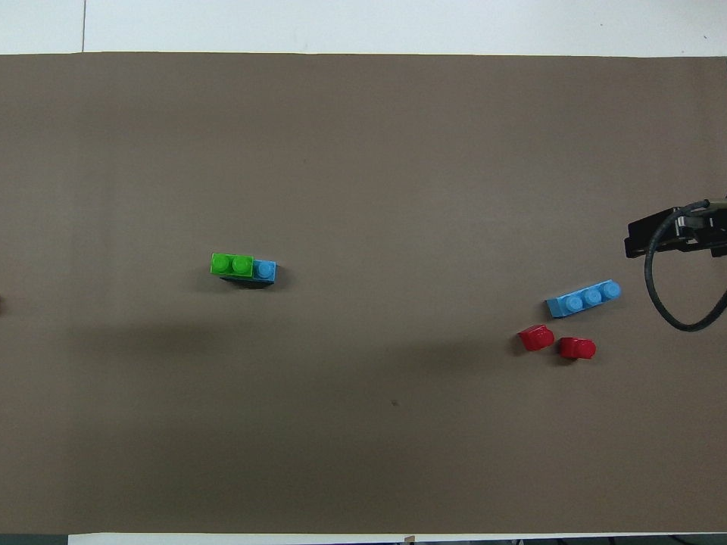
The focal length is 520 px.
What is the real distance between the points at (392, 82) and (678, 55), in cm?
50.1
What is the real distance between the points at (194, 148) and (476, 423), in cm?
65.1
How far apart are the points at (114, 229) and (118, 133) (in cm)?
16.6
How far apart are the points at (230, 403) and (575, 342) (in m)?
0.552
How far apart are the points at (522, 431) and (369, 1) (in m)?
0.775
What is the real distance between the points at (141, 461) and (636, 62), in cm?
107.2
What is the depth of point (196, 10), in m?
0.915
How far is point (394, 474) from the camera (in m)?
0.817
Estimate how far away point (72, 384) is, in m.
0.837
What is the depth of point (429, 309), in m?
0.850
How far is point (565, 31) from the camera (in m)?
0.913
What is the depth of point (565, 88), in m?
0.888
